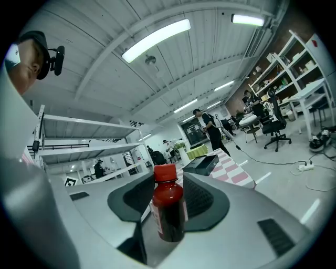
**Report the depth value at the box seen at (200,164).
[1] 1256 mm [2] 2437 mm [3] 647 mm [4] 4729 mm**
[3]

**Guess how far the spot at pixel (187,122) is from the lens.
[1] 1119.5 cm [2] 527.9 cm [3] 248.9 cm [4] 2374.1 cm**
[2]

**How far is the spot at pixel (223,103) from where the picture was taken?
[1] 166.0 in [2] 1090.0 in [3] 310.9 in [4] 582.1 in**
[1]

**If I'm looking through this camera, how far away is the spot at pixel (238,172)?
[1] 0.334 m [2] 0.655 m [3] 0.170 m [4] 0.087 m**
[1]

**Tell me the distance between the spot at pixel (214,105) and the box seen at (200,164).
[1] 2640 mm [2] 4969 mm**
[2]

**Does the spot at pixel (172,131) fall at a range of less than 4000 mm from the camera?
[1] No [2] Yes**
[1]

